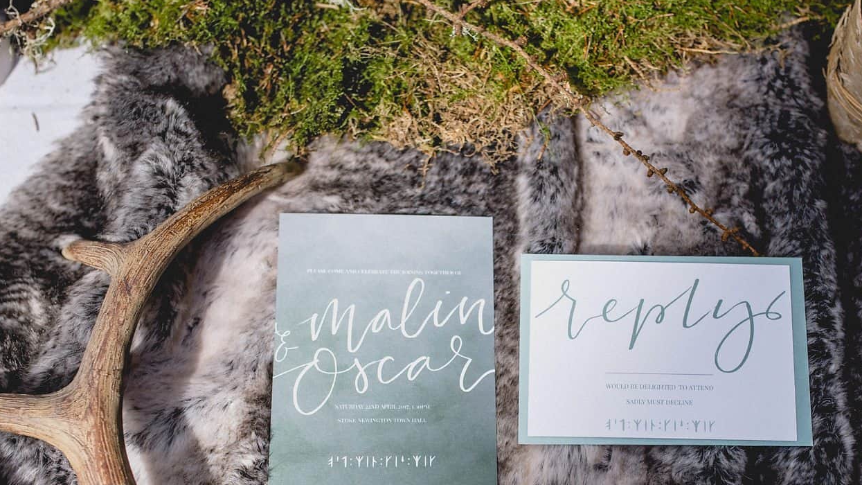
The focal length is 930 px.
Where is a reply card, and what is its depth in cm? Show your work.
Location: (662, 350)
Edge pixels: (523, 345), (804, 356)
Span in the image = √((804 − 523)² + (356 − 345)²) = 281 px
True span ≈ 17.2 cm
Distance = focal length × true span / span in the image = 930 × 17.2 / 281 = 56.9 cm
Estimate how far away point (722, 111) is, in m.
0.586
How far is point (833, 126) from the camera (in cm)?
58.8
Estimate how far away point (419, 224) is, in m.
0.581
